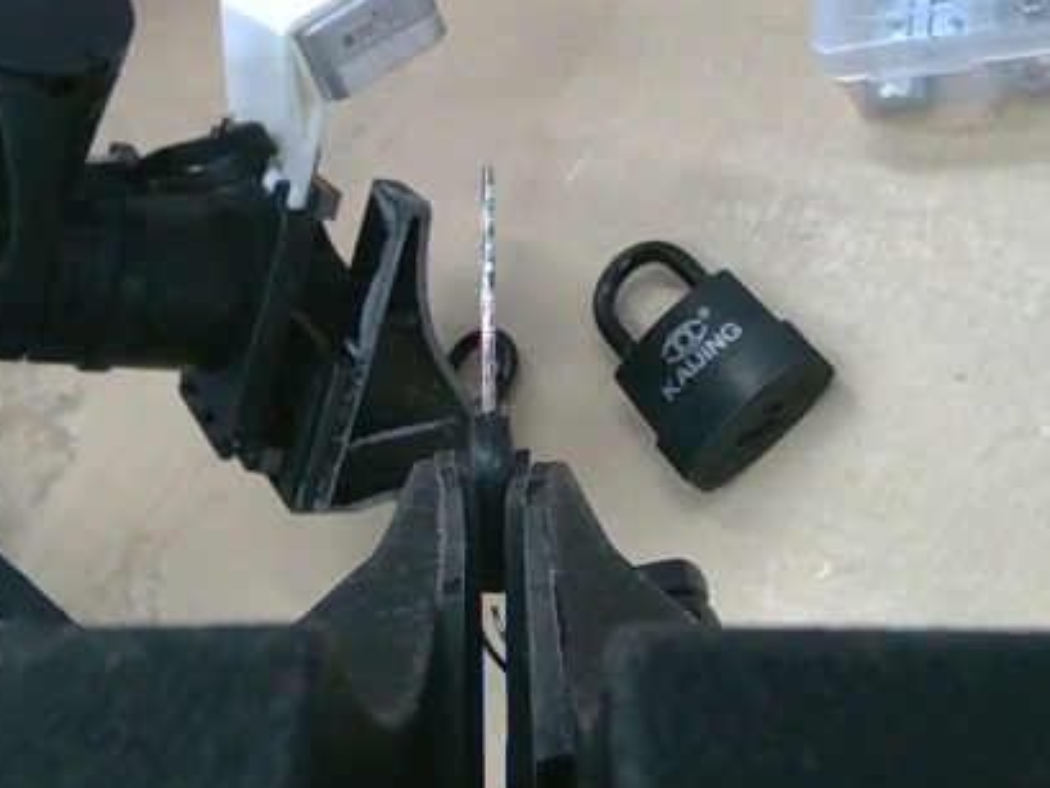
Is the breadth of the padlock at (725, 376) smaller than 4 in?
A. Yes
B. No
A
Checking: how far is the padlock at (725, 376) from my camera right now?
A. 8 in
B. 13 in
B
